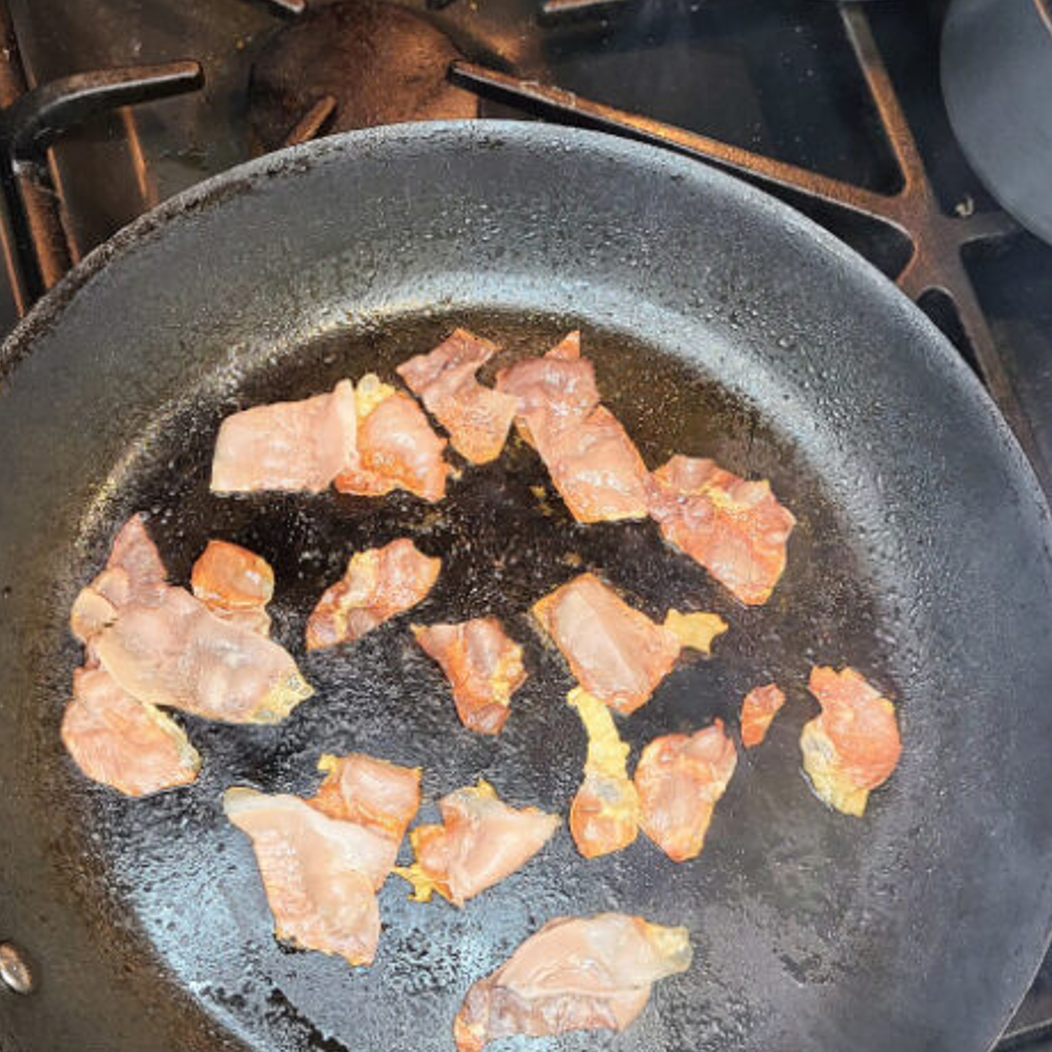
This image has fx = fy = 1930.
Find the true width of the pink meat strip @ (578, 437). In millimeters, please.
22

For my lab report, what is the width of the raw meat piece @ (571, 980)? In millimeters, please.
30

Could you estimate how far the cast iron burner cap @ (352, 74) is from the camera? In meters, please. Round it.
0.53

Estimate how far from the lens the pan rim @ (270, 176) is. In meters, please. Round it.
0.50

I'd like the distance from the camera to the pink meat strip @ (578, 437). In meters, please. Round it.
0.53

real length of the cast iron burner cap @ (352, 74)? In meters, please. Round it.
0.06

